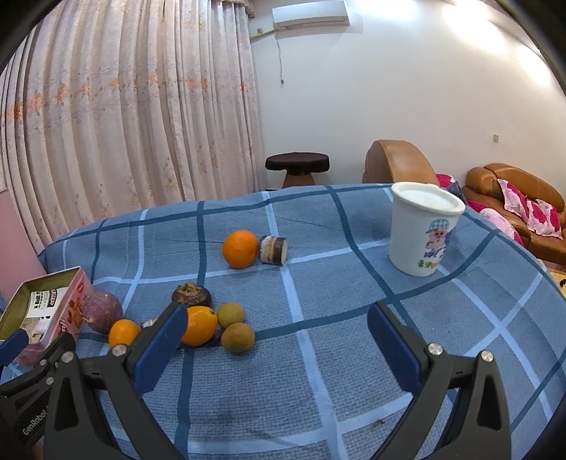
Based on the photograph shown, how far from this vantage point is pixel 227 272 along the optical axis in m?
0.274

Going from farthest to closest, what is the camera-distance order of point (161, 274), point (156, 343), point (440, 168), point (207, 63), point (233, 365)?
point (440, 168) → point (207, 63) → point (161, 274) → point (233, 365) → point (156, 343)

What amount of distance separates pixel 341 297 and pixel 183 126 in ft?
5.132

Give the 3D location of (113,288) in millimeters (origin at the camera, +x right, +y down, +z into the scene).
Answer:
(-235, 67, 244)

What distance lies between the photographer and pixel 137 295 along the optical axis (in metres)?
0.238

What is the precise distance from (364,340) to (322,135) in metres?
2.441

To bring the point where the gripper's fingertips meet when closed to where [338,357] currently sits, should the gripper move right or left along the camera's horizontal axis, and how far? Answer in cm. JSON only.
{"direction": "right", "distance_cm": 5.0}

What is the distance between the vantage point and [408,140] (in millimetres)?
1940

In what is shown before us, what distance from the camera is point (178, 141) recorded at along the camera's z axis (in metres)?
1.257

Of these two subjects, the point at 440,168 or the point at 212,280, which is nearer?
the point at 212,280

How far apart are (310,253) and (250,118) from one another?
2.232 metres

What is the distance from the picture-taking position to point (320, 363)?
0.155 metres

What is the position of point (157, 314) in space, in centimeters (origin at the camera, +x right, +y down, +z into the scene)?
(-13.6, 8.3, 21.3)

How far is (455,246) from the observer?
0.775 ft

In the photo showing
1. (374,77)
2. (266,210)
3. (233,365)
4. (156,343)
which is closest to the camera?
(156,343)

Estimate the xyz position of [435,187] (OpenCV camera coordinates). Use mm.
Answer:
(220, -76, 234)

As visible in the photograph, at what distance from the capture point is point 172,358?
0.536ft

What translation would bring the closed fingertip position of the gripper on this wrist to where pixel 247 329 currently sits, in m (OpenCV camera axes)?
(-0.025, 0.037, 0.043)

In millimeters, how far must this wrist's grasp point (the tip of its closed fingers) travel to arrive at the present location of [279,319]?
82

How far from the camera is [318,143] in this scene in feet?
7.398

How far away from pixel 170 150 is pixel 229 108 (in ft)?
2.879

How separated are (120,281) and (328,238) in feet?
1.042

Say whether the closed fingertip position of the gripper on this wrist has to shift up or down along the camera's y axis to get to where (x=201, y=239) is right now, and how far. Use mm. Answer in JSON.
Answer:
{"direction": "up", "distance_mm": 41}

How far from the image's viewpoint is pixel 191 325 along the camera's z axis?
168 mm

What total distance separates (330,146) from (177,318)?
8.227ft

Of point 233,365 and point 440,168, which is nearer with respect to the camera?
point 233,365
